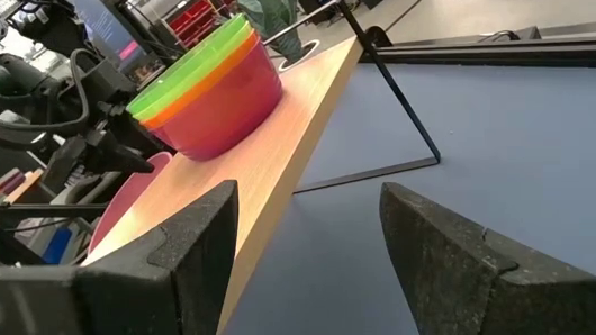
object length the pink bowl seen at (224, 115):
4 inches
